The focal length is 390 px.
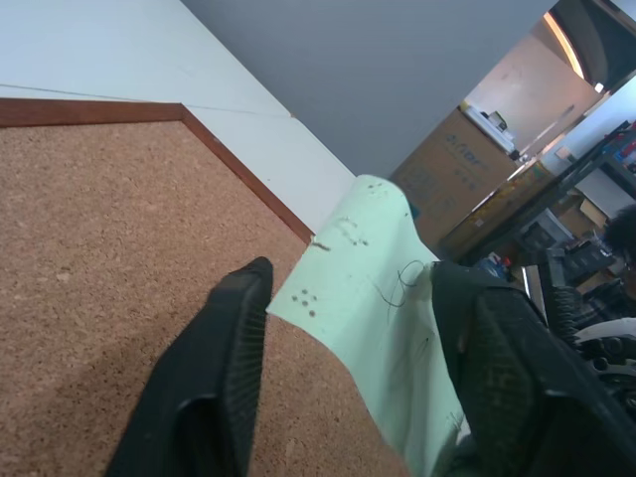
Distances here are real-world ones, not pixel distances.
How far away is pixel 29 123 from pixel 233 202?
0.116 metres

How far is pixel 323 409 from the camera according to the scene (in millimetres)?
185

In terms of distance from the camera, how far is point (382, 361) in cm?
9.5

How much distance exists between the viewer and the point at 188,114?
0.992 feet

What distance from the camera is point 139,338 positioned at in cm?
14.7

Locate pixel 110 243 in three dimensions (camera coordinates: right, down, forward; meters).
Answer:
(-0.091, 0.001, 0.168)

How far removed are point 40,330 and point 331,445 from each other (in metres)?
0.124

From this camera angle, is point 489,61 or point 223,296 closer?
point 223,296

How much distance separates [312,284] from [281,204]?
0.225m

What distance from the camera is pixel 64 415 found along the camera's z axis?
11.4 cm

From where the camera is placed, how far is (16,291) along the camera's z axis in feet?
0.422

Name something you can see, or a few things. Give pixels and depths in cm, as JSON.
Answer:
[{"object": "green note", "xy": [384, 298], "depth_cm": 9.3}]

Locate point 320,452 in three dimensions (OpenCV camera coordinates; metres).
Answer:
(0.001, 0.091, 0.167)

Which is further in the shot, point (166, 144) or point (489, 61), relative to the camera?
point (489, 61)

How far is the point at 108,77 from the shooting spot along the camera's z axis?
0.285 meters

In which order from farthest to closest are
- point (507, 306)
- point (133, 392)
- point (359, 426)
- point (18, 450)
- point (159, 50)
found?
point (159, 50), point (359, 426), point (133, 392), point (18, 450), point (507, 306)

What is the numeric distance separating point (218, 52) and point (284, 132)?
0.556ft

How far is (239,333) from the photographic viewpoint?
0.068 meters
